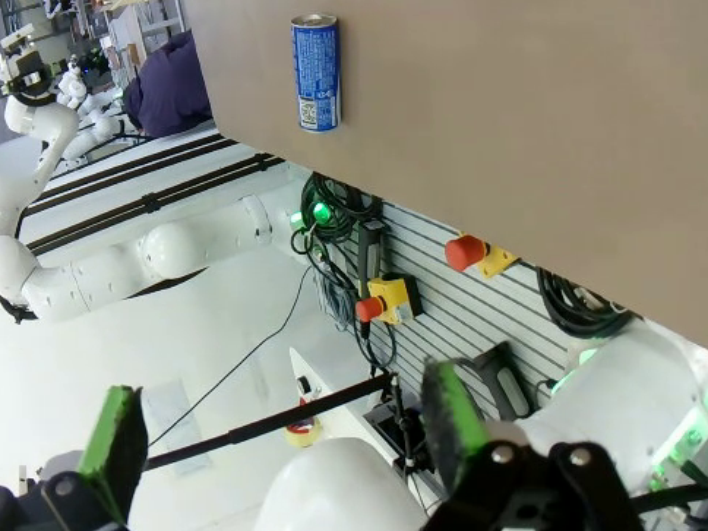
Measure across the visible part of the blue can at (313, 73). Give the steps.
True span ≈ 4.9 cm
Opposite edges: (296, 74), (338, 72)
Span in the image = √((338 − 296)² + (74 − 72)²) = 42 px
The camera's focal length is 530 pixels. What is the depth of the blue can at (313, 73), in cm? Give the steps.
Distance = focal length × true span / span in the image = 530 × 4.9 / 42 = 61.8 cm
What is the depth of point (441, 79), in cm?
44.5
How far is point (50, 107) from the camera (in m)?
1.09
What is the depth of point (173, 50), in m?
2.13
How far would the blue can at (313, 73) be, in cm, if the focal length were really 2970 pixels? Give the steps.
Distance = focal length × true span / span in the image = 2970 × 4.9 / 42 = 346.5 cm
